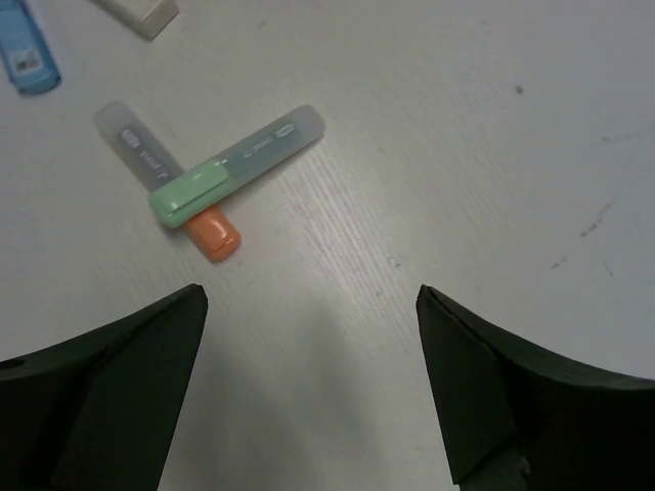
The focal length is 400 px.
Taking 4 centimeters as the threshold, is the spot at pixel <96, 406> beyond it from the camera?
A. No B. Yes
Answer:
B
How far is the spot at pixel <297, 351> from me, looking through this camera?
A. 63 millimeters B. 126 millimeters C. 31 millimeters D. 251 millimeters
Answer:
D
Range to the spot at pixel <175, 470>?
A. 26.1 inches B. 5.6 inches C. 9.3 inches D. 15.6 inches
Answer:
C
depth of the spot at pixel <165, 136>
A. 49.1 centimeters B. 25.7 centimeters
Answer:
B
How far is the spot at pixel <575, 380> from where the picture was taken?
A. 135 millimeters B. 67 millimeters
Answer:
B
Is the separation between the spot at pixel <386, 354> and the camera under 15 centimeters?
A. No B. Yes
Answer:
A
